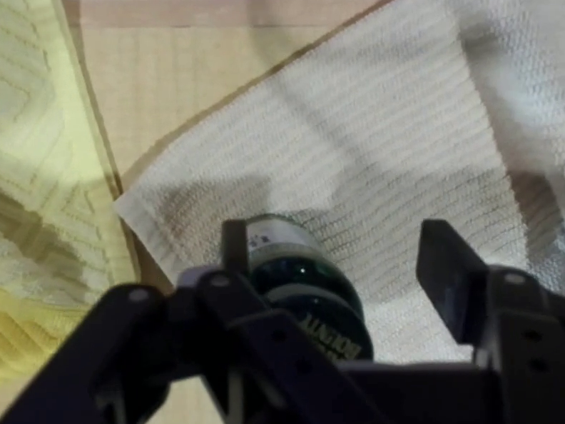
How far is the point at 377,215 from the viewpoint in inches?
9.97

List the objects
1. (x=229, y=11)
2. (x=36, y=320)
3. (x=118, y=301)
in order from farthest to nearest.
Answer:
(x=229, y=11), (x=36, y=320), (x=118, y=301)

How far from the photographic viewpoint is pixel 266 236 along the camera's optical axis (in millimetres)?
202

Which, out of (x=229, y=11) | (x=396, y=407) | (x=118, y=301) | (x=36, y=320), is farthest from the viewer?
(x=229, y=11)

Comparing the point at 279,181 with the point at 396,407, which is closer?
the point at 396,407

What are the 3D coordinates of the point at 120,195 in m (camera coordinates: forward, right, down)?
(0.231, -0.073, -0.007)

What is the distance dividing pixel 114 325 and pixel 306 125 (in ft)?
0.524

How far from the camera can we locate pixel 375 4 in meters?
0.243

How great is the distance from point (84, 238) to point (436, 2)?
19.2 cm

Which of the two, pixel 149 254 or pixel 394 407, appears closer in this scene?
pixel 394 407

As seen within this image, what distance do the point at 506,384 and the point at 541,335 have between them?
0.019 meters

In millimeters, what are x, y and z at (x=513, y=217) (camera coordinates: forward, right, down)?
(261, 110, 2)

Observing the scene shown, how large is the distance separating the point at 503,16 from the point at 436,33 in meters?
0.028

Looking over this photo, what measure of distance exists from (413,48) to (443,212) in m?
0.079

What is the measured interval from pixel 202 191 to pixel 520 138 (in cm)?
14.8

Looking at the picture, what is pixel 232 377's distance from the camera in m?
0.107

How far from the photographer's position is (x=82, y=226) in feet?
0.774

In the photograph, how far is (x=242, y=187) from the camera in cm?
24.3

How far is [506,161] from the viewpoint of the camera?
0.256 metres

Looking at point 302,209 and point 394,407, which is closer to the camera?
point 394,407

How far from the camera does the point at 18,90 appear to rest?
0.736 feet

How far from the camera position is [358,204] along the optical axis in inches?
9.89

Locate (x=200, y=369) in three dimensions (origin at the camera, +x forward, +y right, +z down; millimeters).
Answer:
(121, -19, 36)
